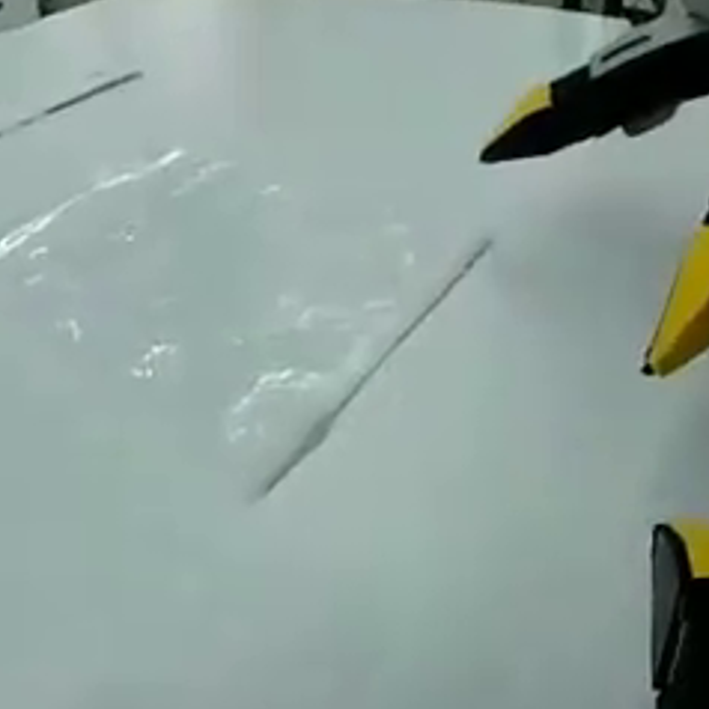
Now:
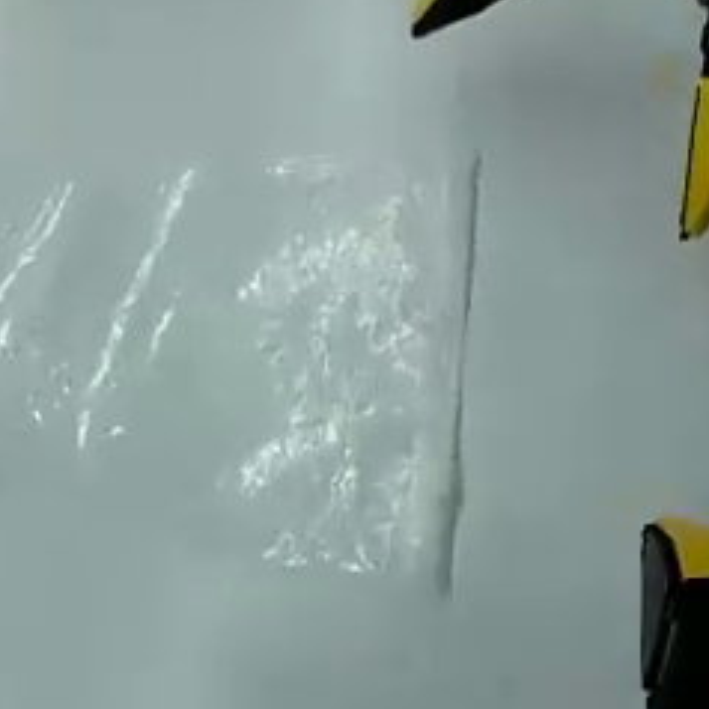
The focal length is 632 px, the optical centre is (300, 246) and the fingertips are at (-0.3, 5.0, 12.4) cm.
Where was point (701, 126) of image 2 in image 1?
[687, 269]
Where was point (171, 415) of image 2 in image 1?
[134, 336]
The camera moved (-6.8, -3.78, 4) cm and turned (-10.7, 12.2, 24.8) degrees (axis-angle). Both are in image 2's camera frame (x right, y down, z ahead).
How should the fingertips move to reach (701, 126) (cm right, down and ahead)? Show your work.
Same point in image 1: (687, 269)
Lens distortion: too large to triangulate
Estimated depth ~ 17.0 cm
Right of the camera ~ 12.8 cm
Down from the camera ~ -3.8 cm
From the fingertips = (right, down, depth) - fingertips = (12.8, -3.8, 17.0) - (-0.3, 5.0, 12.4) = (13.1, -8.8, 4.6) cm
Between the fingers? no
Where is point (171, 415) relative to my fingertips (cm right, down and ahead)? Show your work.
Same point in image 1: (134, 336)
Lens distortion: small
With the camera's turn undone = (134, 336) rotated by (10.7, -12.2, -24.8) degrees = (21, 317)
Shift in x = 21 - 171 = -150 px
Pixels from centre = 21 - 300 = -279 px
Depth = (focal length * move right - pixels from centre * move ahead) / shift = (632 * (-6.8) - (-279) * 4) / (-150) = (-4297.6 - (-1116)) / (-150) = -3181.6 / (-150) = 21.2 cm
Right of the camera ~ -4.5 cm
Down from the camera ~ 5.9 cm
From the fingertips = (right, down, depth) - fingertips = (-4.5, 5.9, 21.2) - (-0.3, 5.0, 12.4) = (-4.2, 0.9, 8.8) cm
Between the fingers? no
